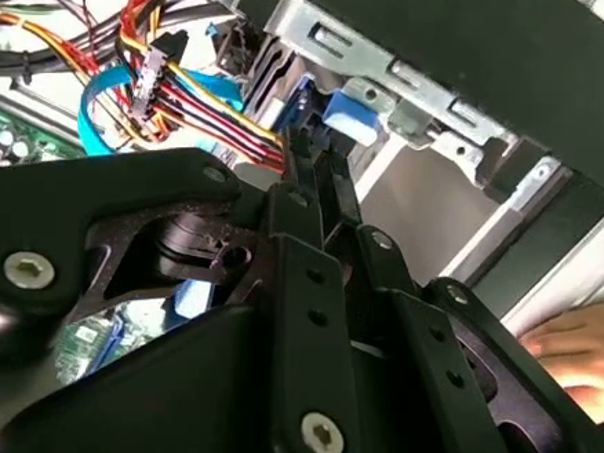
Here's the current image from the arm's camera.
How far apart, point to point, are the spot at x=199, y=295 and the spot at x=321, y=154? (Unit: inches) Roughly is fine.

3

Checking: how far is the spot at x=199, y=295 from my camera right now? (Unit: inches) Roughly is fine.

8

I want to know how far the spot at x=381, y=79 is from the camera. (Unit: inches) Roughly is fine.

6

